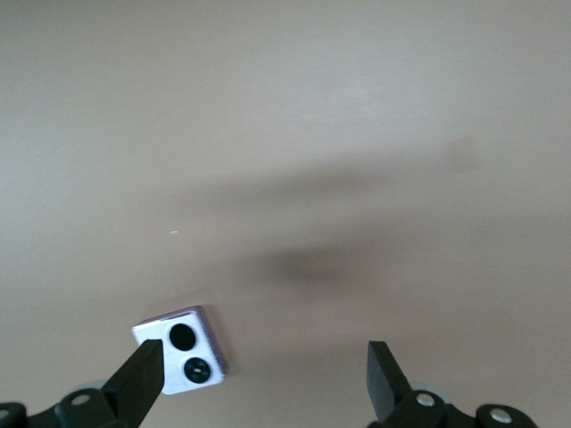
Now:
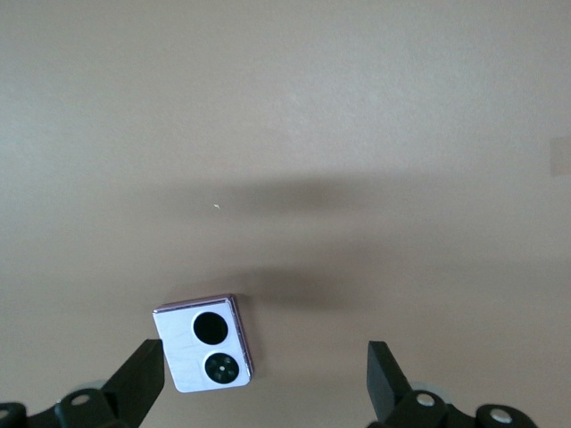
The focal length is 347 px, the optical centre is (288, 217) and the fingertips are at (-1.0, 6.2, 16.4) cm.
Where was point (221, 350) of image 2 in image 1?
[195, 355]
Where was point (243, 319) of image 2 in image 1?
[212, 325]
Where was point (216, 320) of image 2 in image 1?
[187, 329]
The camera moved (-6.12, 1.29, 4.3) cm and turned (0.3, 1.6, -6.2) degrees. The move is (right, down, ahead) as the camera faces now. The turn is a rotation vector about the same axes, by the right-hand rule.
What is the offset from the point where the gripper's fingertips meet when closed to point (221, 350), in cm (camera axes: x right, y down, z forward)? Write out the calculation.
In image 1: (195, 355)
Lens distortion: small
Without the rotation = (195, 355) rotated by (-0.3, -1.6, 6.2) degrees = (170, 347)
Disparity in x = 170 − 221 = -51 px
Pixels from centre = 170 − 288 = -118 px
Depth = (focal length × move right − pixels from centre × move ahead) ÷ disparity = (347 × (-6.12) − (-118) × 4.3) ÷ (-51) = (-2123.64 − (-507.4)) ÷ (-51) = -1616.24 ÷ (-51) = 31.7 cm
Right of the camera = (x − centre x) × depth ÷ focal length = (221 − 288) × 31.7 ÷ 347 = -6.1 cm
Down from the camera = (y − centre y) × depth ÷ focal length = (350 − 217) × 31.7 ÷ 347 = 12.2 cm
Offset = (right, down, depth) − fingertips = (-6.1, 12.2, 31.7) − (-1.0, 6.2, 16.4) = (-5.1, 6.0, 15.3) cm
Between the fingers? no
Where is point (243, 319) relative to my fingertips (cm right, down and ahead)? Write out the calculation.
In image 1: (212, 325)
Lens distortion: small
Without the rotation = (212, 325) rotated by (-0.3, -1.6, 6.2) degrees = (190, 318)
Disparity in x = 190 − 243 = -53 px
Pixels from centre = 190 − 288 = -98 px
Depth = (focal length × move right − pixels from centre × move ahead) ÷ disparity = (347 × (-6.12) − (-98) × 4.3) ÷ (-53) = (-2123.64 − (-421.4)) ÷ (-53) = -1702.24 ÷ (-53) = 32.1 cm
Right of the camera = (x − centre x) × depth ÷ focal length = (243 − 288) × 32.1 ÷ 347 = -4.2 cm
Down from the camera = (y − centre y) × depth ÷ focal length = (319 − 217) × 32.1 ÷ 347 = 9.4 cm
Offset = (right, down, depth) − fingertips = (-4.2, 9.4, 32.1) − (-1.0, 6.2, 16.4) = (-3.2, 3.2, 15.7) cm
Between the fingers? no
